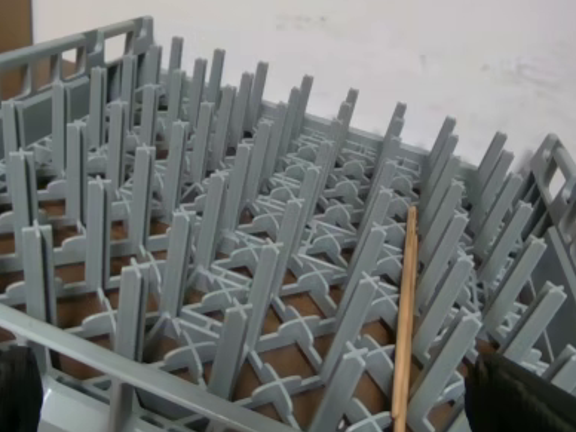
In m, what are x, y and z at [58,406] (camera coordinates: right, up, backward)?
(-0.093, -0.077, -0.190)

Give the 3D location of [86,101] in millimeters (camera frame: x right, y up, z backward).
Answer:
(-206, 117, -476)

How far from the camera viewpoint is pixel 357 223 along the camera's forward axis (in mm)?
455

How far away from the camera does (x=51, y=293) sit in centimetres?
25.0

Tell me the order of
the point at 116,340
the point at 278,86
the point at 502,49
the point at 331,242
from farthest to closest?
1. the point at 278,86
2. the point at 502,49
3. the point at 331,242
4. the point at 116,340

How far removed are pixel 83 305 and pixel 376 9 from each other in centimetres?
43.9

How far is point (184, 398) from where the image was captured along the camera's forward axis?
15.8 centimetres

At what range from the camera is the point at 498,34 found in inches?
20.57

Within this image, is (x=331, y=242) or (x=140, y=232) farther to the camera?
(x=331, y=242)

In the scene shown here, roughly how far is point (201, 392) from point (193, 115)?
0.410 m

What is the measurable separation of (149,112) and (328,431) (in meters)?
0.346

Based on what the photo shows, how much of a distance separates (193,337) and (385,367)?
12.2cm

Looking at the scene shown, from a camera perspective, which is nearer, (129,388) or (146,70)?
(129,388)

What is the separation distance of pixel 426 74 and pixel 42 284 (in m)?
0.470

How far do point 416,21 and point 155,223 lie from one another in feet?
1.196

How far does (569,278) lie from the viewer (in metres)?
0.371

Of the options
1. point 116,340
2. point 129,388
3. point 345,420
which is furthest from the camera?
point 345,420

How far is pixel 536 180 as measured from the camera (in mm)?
503

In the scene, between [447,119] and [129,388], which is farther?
[447,119]

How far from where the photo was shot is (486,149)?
58.0 centimetres

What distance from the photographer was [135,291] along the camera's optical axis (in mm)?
224

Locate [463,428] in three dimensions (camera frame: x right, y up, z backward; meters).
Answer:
(0.075, -0.091, -0.214)

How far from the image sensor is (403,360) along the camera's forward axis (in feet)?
1.017
